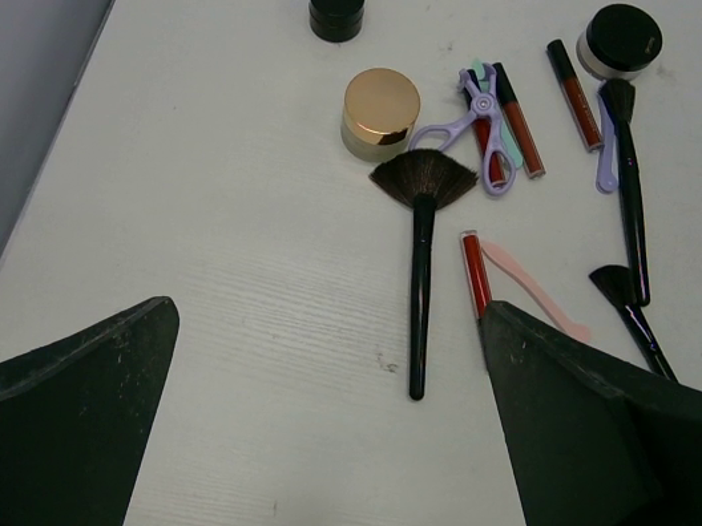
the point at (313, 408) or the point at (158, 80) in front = the point at (313, 408)
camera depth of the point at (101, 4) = 17.4 in
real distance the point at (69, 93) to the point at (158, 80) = 3.0 in
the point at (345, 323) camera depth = 14.5 in
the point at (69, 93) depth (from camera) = 16.4 in
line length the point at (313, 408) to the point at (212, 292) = 4.2 in
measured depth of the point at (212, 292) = 14.5 in
